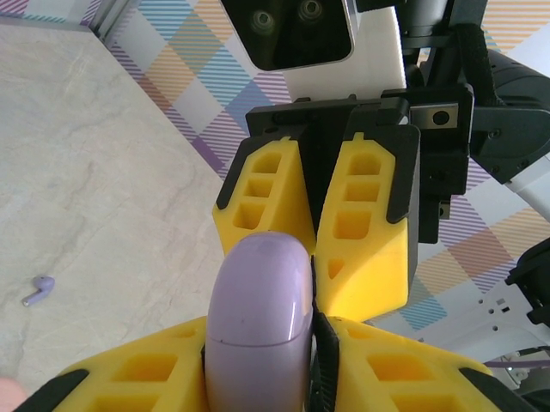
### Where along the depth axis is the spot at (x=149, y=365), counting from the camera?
Roughly 6.7 cm.

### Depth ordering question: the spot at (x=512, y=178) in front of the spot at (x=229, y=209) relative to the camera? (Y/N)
N.

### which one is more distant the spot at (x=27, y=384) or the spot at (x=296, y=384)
The spot at (x=27, y=384).

